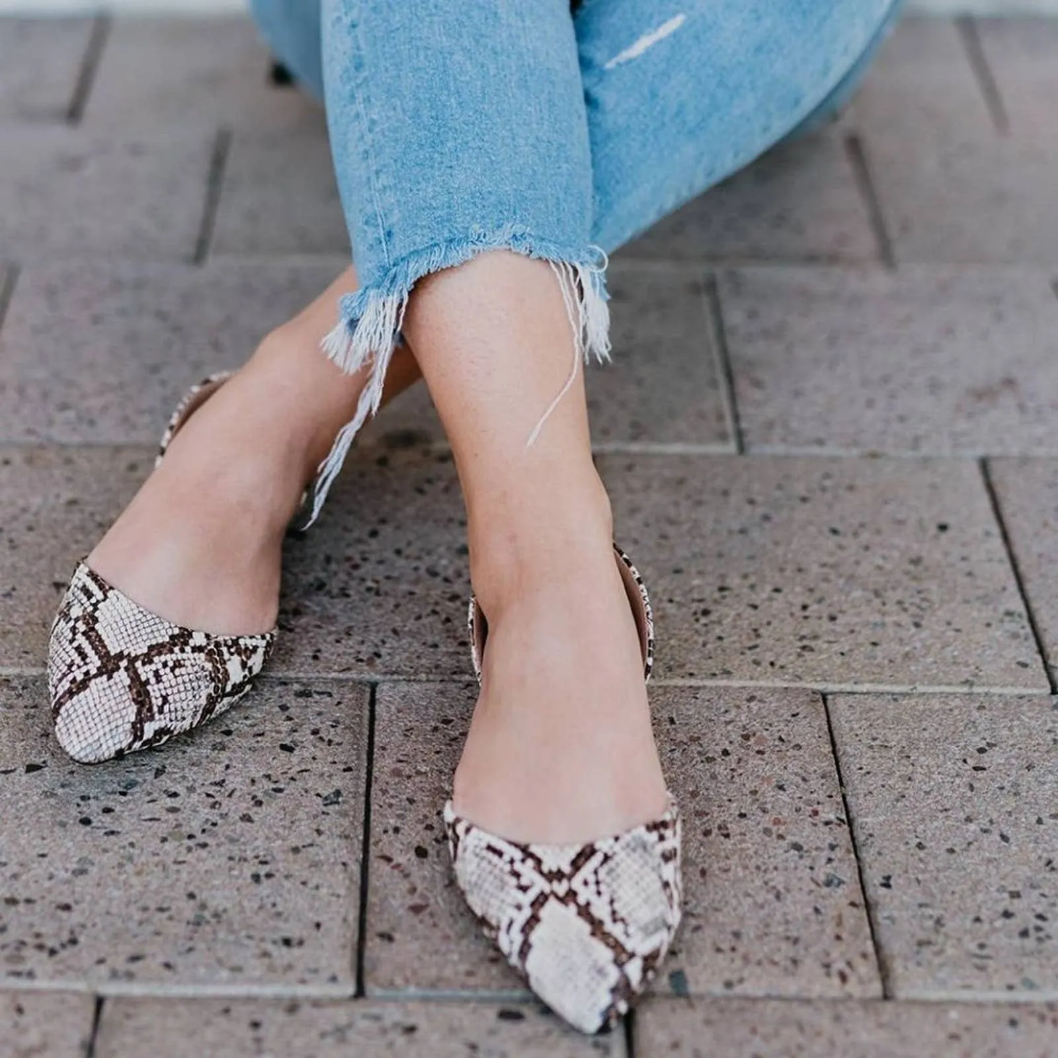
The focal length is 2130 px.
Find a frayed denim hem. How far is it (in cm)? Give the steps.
Pixel: (389, 308)
Opposite edges: (343, 369), (606, 255)
Size in pixels = sqrt((606 - 343)**2 + (369 - 255)**2) = 287 px
Actual size ~ 11.8 cm
Depth = focal length * actual size / size in pixels = 2130 * 11.8 / 287 = 87.6 cm
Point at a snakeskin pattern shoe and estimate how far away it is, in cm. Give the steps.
Pixel: (576, 888)
Opposite edges: (584, 1031), (618, 549)
Size in pixels = sqrt((618 - 584)**2 + (1031 - 549)**2) = 483 px
Actual size ~ 18.6 cm
Depth = focal length * actual size / size in pixels = 2130 * 18.6 / 483 = 82.0 cm
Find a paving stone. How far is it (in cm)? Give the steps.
Pixel: (729, 849)
Opposite edges: (373, 840), (852, 857)
Size in pixels = sqrt((852 - 373)**2 + (857 - 840)**2) = 479 px
Actual size ~ 19.8 cm
Depth = focal length * actual size / size in pixels = 2130 * 19.8 / 479 = 88.0 cm
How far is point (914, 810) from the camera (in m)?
0.908
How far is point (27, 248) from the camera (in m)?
1.232
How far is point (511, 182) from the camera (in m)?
0.845
